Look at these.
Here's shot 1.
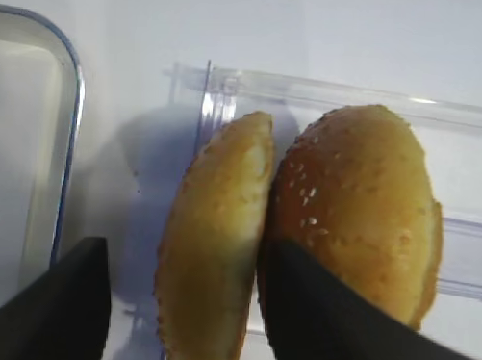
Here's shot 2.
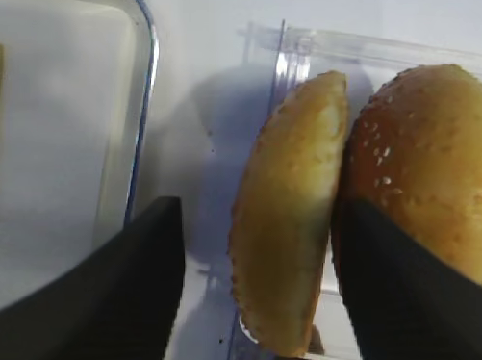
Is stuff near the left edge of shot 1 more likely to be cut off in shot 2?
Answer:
no
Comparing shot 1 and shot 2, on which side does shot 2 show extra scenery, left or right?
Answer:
left
